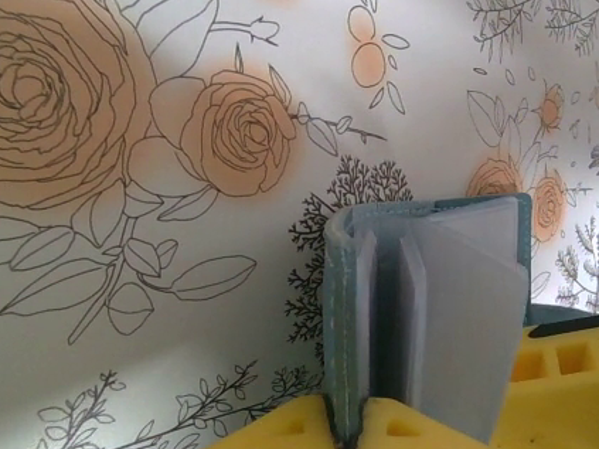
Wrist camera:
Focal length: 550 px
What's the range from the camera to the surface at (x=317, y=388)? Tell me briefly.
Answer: Measured from the camera, the surface at (x=317, y=388) is 0.141 meters away.
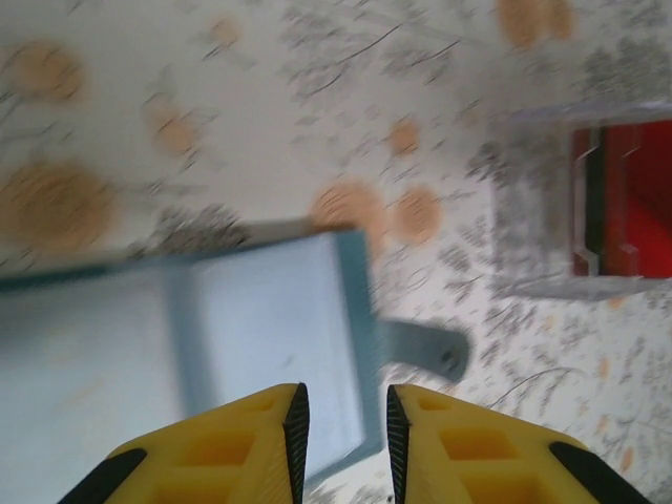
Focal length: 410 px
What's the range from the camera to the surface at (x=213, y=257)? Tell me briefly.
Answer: Measured from the camera, the surface at (x=213, y=257) is 0.140 meters away.
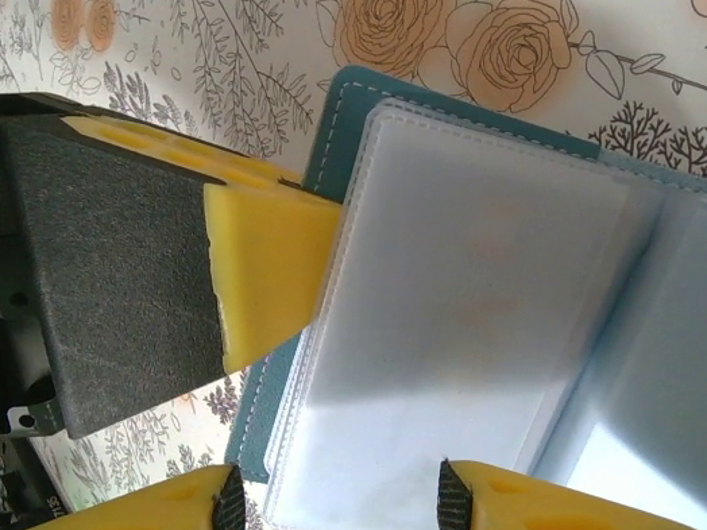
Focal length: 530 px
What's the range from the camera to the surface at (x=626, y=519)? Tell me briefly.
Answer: Measured from the camera, the surface at (x=626, y=519) is 0.067 meters away.
